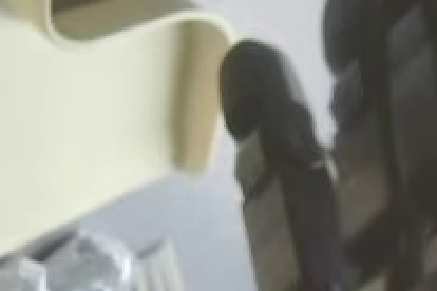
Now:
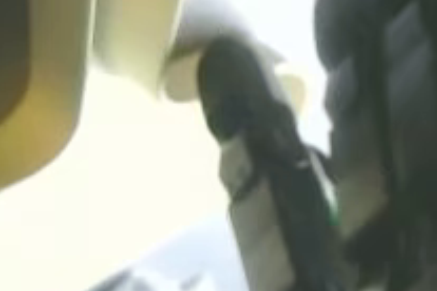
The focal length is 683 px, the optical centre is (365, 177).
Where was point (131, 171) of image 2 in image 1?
[54, 123]
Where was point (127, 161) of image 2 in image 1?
[46, 111]
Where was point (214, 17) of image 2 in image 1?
out of view
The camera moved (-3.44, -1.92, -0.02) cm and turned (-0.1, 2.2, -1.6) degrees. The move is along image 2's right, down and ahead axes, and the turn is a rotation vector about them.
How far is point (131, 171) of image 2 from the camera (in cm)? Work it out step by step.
Same point in image 1: (54, 123)
Lens distortion: small
With the camera's turn undone = (54, 123) rotated by (0.1, -2.2, 1.6) degrees = (23, 112)
Disparity in x = 23 − 131 = -108 px
Pixels from centre = 23 − 365 = -342 px
Depth = (focal length × move right − pixels from centre × move ahead) / disparity = (683 × (-3.44) − (-342) × (-0.02)) / (-108) = (-2349.52 − 6.84) / (-108) = -2356.36 / (-108) = 21.8 cm
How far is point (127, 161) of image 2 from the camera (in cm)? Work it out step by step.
Same point in image 1: (46, 111)
Lens distortion: small
With the camera's turn undone = (46, 111) rotated by (0.1, -2.2, 1.6) degrees = (15, 99)
Disparity in x = 15 − 127 = -112 px
Pixels from centre = 15 − 365 = -350 px
Depth = (focal length × move right − pixels from centre × move ahead) / disparity = (683 × (-3.44) − (-350) × (-0.02)) / (-112) = (-2349.52 − 7) / (-112) = -2356.52 / (-112) = 21.0 cm
